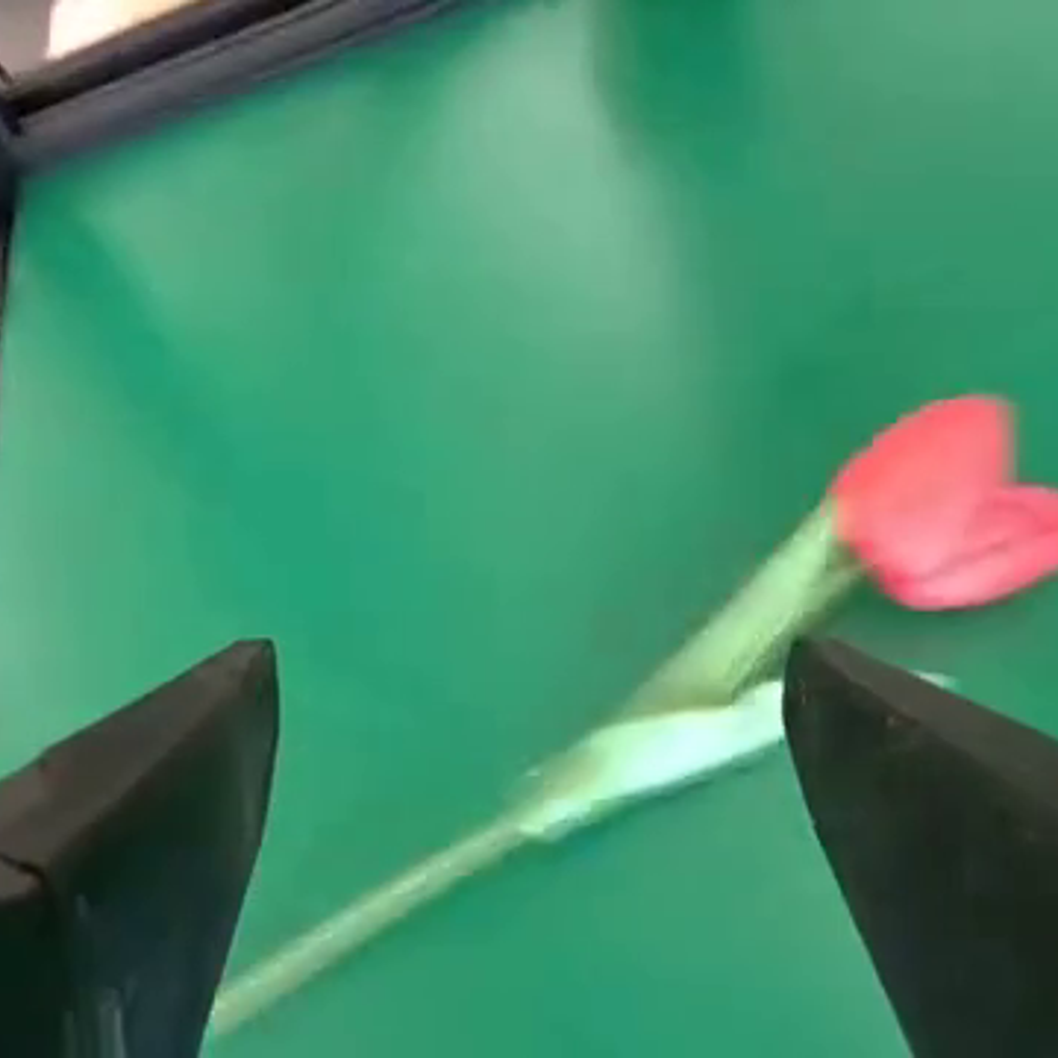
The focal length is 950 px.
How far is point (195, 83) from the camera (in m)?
0.463
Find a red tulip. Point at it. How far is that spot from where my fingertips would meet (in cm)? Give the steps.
Where the fingertips would meet: pixel (534, 687), depth ≈ 10.9 cm
Red tulip: pixel (962, 533), depth ≈ 21.8 cm
Forward = object depth − fingertip depth = 21.8 − 10.9 = 10.9 cm
Right of the fingertips ≈ 10.9 cm
Down from the fingertips ≈ -1.7 cm
Straight-line distance = √(forward² + right² + down²) = √(10.9² + 10.9² + (-1.7)²) = 15.5 cm
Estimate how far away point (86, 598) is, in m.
0.320
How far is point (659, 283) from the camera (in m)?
0.324
